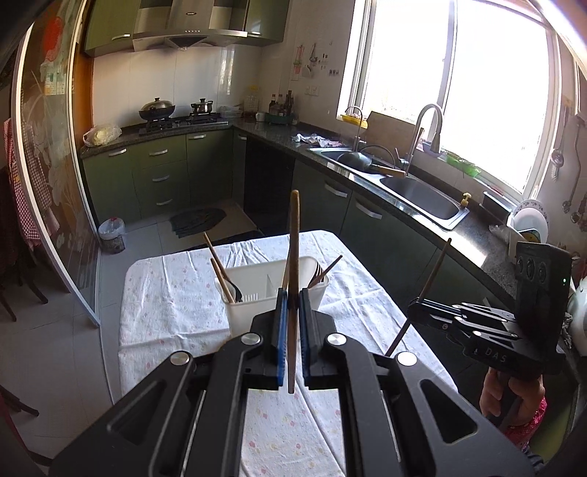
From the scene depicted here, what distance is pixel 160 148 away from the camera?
1.404 meters

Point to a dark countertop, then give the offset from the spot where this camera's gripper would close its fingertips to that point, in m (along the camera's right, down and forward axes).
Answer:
(279, 141), offset (-0.070, -0.604, 1.089)

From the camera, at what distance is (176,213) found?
6.005 feet

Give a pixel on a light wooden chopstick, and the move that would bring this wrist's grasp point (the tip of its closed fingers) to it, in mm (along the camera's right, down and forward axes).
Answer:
(294, 257), offset (2, -26, -11)

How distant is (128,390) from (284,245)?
50.3 centimetres

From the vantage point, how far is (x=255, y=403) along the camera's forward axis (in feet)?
0.922

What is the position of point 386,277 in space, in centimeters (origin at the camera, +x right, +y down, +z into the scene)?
(37.5, 14.7, 83.0)

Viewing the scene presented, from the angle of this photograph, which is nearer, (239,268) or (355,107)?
(239,268)

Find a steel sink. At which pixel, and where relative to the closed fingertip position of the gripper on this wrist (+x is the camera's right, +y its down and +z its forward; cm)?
(422, 195), offset (66.6, -26.6, 86.6)

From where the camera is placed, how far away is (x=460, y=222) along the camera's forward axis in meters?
0.715

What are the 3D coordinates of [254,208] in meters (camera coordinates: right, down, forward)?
(-0.286, -0.248, 1.714)

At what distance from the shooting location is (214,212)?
1979mm

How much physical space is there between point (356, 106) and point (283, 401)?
1.769m

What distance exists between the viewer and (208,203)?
1.965m

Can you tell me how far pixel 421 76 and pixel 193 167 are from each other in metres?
1.811

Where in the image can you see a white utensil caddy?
(272, 290)

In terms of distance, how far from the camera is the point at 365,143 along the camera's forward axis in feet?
4.073

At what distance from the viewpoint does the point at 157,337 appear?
338 mm

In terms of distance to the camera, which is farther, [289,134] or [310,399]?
[289,134]

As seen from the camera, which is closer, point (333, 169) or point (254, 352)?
point (254, 352)

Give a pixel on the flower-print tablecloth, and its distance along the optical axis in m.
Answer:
(176, 305), 0.405 m

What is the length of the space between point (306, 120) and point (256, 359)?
1.972 metres
